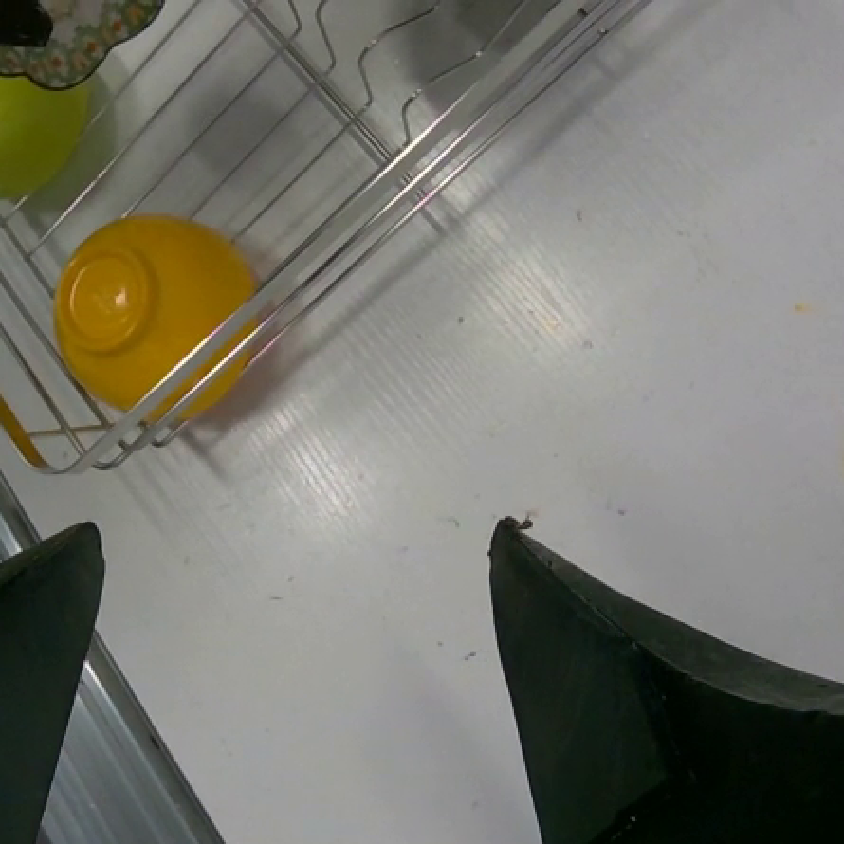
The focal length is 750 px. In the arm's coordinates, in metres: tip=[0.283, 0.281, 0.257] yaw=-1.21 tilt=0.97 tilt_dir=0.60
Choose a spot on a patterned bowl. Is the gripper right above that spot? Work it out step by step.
Patterned bowl: pixel (73, 55)
Spot straight below the gripper: (470, 512)
Offset right in the image ≈ -0.169 m
Offset up in the image ≈ 0.215 m
Image right, in the arm's axes = (cos(yaw), sin(yaw)) = (cos(-1.21), sin(-1.21)) = (0.353, -0.936)
Image up, in the arm's axes = (-sin(yaw), cos(yaw)) = (0.936, 0.353)
Move = offset right × image right + offset up × image up = -0.169 × (0.353, -0.936) + 0.215 × (0.936, 0.353) = (0.142, 0.234) m
New position = tip + move = (0.283, 0.281) + (0.142, 0.234) = (0.425, 0.515) m
Length of the move = √(0.142² + 0.234²) = 0.274 m
Lined up (within 0.02 m)? 0.274 ≥ 0.02, so no
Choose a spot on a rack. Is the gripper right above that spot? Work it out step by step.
Rack: pixel (300, 128)
Spot straight below the gripper: (470, 512)
Offset right in the image ≈ -0.089 m
Offset up in the image ≈ 0.211 m
Image right, in the arm's axes = (cos(yaw), sin(yaw)) = (cos(-1.21), sin(-1.21)) = (0.353, -0.936)
Image up, in the arm's axes = (-sin(yaw), cos(yaw)) = (0.936, 0.353)
Move = offset right × image right + offset up × image up = -0.089 × (0.353, -0.936) + 0.211 × (0.936, 0.353) = (0.166, 0.158) m
New position = tip + move = (0.283, 0.281) + (0.166, 0.158) = (0.449, 0.439) m
Length of the move = √(0.166² + 0.158²) = 0.229 m
Lined up (within 0.02 m)? 0.229 ≥ 0.02, so no
